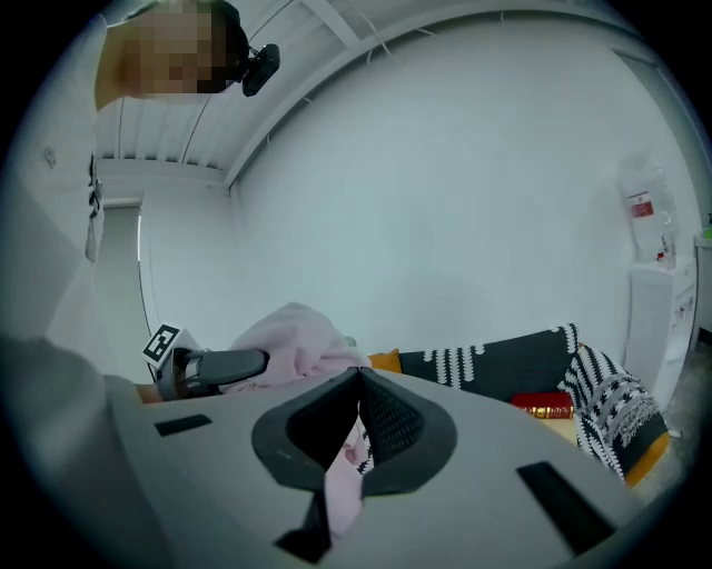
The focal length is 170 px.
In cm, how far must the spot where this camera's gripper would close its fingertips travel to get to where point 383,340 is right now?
94.1

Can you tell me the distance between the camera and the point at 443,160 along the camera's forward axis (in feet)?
2.266

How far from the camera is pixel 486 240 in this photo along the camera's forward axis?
2.168ft

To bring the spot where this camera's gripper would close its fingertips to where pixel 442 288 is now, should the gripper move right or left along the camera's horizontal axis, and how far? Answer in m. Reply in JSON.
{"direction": "right", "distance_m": 0.433}

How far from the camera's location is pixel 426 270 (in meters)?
0.821

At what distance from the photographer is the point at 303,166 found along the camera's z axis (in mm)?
1139

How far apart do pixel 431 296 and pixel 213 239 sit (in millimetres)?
2023

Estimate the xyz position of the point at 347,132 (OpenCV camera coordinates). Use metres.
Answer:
(-0.067, -1.045, 0.929)

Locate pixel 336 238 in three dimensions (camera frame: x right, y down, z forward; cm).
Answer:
(-13.5, -29.6, 106.3)

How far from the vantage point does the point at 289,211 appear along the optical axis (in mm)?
1244

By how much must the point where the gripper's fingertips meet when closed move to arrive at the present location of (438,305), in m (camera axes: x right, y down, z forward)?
(0.424, 0.055, 0.702)

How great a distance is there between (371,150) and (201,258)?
1738mm

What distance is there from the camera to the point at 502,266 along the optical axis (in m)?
0.638

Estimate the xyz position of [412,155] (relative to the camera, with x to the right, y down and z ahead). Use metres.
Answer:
(0.299, -0.706, 0.763)

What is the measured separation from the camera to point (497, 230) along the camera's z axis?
2.056 feet

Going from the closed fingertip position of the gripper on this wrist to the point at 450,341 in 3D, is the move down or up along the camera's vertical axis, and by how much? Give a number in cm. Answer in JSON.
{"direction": "down", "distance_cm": 25.1}

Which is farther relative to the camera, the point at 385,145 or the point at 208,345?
the point at 208,345

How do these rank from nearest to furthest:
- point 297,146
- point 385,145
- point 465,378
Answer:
point 465,378, point 385,145, point 297,146

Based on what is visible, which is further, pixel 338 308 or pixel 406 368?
pixel 338 308

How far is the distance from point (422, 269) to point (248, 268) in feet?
5.561

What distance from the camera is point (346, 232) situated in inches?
40.30

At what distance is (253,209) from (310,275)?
105.1 centimetres

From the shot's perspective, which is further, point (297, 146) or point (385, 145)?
point (297, 146)

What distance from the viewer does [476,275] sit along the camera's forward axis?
70.4 cm

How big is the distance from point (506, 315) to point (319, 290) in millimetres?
1122

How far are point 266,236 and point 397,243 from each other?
1.208 meters

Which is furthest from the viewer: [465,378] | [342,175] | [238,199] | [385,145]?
[238,199]
